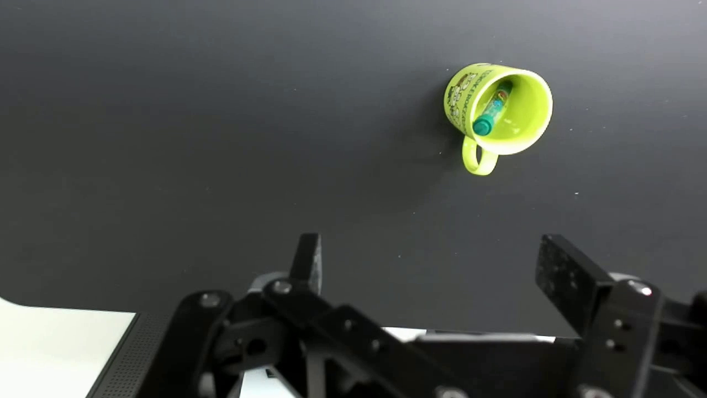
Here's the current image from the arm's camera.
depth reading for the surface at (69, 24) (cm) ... 42
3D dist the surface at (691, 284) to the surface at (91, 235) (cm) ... 90
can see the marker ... yep
